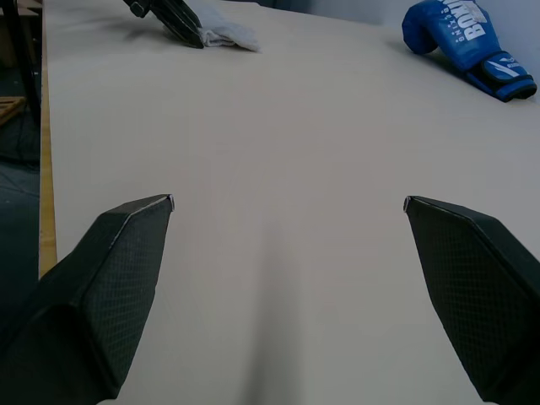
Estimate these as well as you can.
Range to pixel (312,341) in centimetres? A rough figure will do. 14
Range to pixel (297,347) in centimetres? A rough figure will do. 14
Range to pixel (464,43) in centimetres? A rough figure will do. 62
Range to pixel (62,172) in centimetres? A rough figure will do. 20
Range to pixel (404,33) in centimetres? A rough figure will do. 70
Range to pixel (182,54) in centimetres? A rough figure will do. 38
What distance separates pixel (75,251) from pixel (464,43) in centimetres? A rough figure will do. 75
